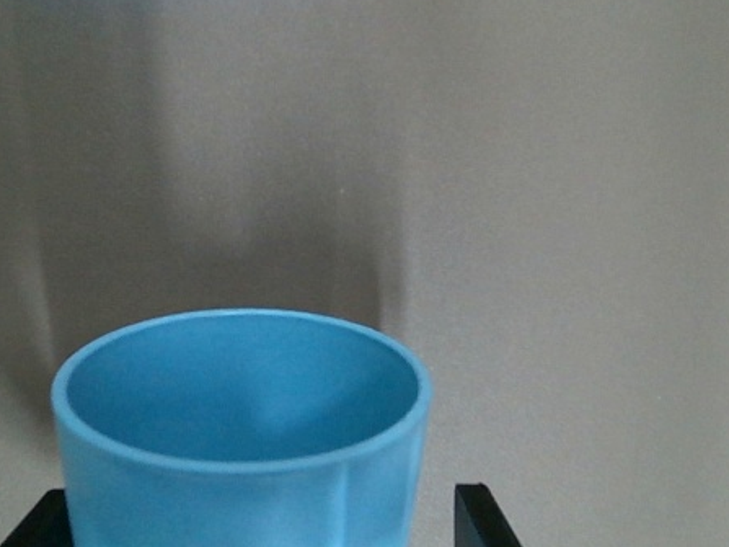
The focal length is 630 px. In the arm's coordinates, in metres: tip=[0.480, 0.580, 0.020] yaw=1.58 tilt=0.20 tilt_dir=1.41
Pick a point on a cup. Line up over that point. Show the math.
Cup: at (245, 529)
Where the gripper would land: (270, 498)
Error right in the picture ≈ -0.011 m
Error up in the picture ≈ 0.024 m (measured in the arm's xy plane; from this camera angle, the point appears below the landing spot)
Picture right, in the arm's axes = (cos(yaw), sin(yaw)) = (cos(1.58), sin(1.58)) = (-0.009, 1.000)
Picture up, in the arm's axes = (-sin(yaw), cos(yaw)) = (-1.000, -0.009)
Move = error right * picture right + error up * picture up = -0.011 * (-0.009, 1.000) + 0.024 * (-1.000, -0.009) = (-0.024, -0.011) m
New position = tip + move = (0.480, 0.580) + (-0.024, -0.011) = (0.456, 0.569) m
Length of the move = sqrt((-0.024)^2 + (-0.011)^2) = 0.026 m
Lined up before moving (within 0.02 m)? 0.026 >= 0.02, so no
